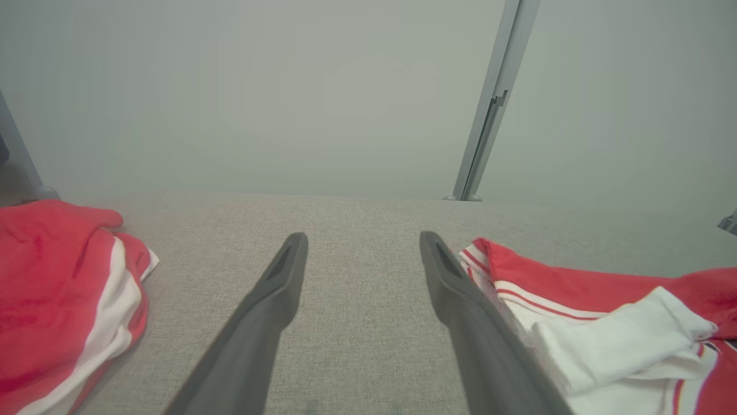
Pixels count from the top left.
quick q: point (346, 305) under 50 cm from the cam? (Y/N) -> Y
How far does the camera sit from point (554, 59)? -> 60.1 cm
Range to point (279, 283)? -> 8.0 cm
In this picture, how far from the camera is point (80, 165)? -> 56.9 cm
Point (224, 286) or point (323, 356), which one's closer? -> Point (323, 356)
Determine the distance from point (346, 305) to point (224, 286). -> 10.1 cm
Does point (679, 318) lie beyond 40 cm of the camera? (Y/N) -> N
